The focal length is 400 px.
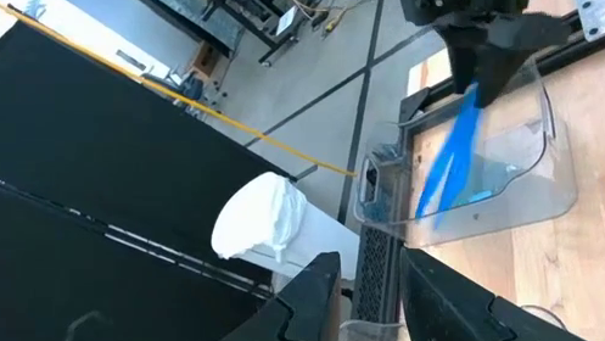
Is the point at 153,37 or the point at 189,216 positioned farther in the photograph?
the point at 153,37

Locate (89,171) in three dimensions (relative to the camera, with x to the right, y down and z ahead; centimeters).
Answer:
(-95.6, 0.5, 184.1)

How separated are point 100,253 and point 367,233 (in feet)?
4.919

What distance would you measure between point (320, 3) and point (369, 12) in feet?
4.181

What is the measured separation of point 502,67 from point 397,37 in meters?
2.543

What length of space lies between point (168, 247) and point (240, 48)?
4.593m

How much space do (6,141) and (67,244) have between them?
1.534ft

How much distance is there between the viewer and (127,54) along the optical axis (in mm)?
5245

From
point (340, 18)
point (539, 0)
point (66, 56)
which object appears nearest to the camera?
point (539, 0)

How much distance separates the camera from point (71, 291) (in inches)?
63.57

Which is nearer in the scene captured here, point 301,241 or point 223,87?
point 301,241

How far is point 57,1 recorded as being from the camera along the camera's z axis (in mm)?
4853

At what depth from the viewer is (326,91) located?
315.3 centimetres

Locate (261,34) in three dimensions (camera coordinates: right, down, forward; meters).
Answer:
(-0.463, -1.550, 4.637)

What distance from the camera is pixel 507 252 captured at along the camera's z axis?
0.436 metres

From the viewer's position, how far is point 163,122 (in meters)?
2.232

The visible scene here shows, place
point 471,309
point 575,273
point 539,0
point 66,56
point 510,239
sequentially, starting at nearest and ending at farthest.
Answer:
point 471,309 < point 575,273 < point 510,239 < point 539,0 < point 66,56

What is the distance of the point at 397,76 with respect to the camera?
246.8 centimetres

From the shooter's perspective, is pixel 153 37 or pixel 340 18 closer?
pixel 340 18

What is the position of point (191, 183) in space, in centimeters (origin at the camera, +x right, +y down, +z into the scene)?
(-60.1, 7.3, 220.3)

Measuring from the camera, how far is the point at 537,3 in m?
0.594

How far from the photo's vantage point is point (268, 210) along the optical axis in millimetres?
1541

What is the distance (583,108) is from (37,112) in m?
1.986
